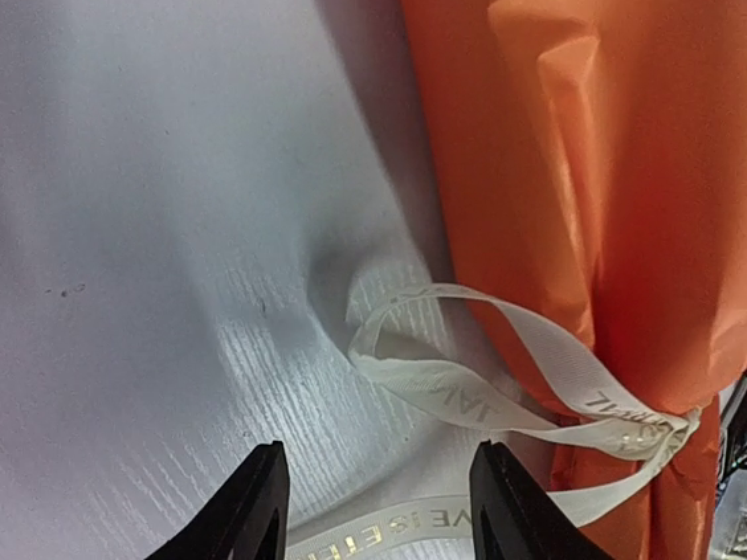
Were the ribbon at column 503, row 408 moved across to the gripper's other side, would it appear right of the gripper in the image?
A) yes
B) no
B
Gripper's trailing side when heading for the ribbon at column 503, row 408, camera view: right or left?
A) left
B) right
A
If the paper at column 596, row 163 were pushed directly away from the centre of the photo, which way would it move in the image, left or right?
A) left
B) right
B
